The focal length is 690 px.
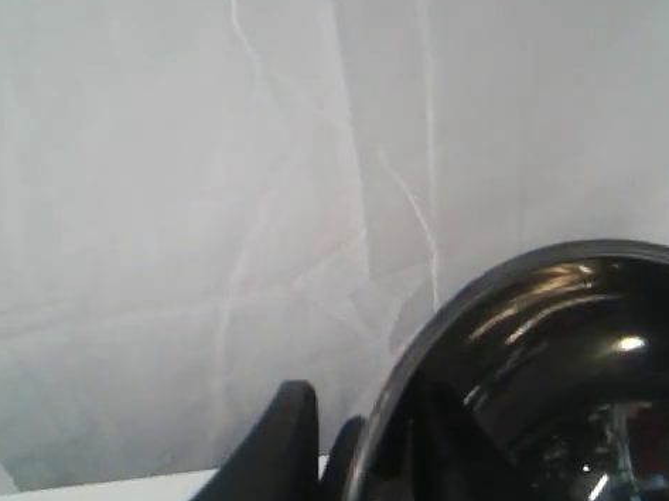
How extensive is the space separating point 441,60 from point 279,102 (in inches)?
3.29

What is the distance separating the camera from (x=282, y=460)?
80mm

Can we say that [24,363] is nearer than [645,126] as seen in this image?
No

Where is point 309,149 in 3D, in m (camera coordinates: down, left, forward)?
(-0.053, 0.013, 0.366)

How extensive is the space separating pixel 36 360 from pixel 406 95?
0.929 ft

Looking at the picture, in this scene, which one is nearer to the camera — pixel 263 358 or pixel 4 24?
pixel 4 24

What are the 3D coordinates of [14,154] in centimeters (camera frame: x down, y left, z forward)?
(-4.9, 16.3, 36.4)

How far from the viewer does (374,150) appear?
36.9 cm

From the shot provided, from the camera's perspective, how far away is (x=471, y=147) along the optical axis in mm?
372

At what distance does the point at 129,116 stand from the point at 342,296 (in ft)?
0.55

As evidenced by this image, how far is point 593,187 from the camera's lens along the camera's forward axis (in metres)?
0.39

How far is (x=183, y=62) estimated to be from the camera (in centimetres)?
33.7

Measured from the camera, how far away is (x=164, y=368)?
45.8cm

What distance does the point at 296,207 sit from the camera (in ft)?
1.27

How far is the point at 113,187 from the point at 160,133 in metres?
0.04

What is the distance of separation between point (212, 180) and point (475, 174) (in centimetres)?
14.4

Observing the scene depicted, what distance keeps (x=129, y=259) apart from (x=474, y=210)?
20.0cm

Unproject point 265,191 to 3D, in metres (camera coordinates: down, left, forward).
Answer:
(-0.032, 0.038, 0.381)

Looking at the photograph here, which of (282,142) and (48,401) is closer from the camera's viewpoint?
(282,142)

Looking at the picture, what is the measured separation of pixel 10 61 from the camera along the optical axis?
0.34 m

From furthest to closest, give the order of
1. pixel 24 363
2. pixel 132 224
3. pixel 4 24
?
pixel 24 363 > pixel 132 224 > pixel 4 24

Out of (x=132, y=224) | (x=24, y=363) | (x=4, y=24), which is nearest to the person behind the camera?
(x=4, y=24)

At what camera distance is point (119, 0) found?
32.1 cm
